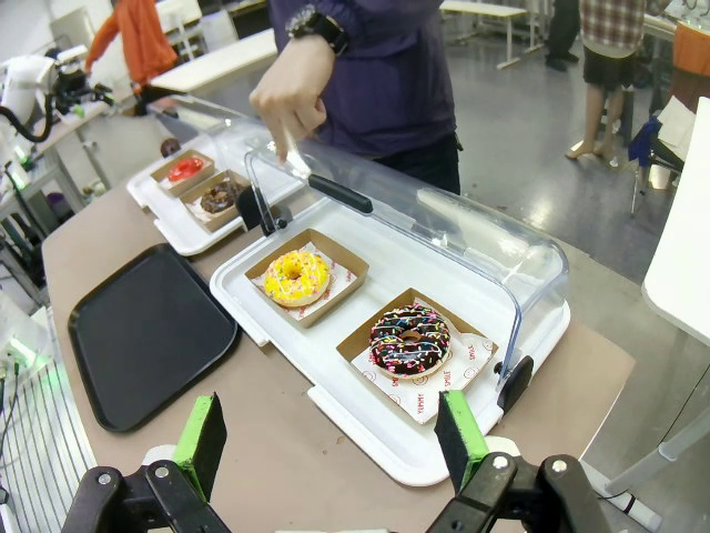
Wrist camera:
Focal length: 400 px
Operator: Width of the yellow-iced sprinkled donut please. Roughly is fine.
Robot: roughly 92 millimeters
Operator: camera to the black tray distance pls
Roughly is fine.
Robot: roughly 580 millimeters
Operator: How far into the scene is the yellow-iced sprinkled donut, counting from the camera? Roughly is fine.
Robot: roughly 579 millimeters
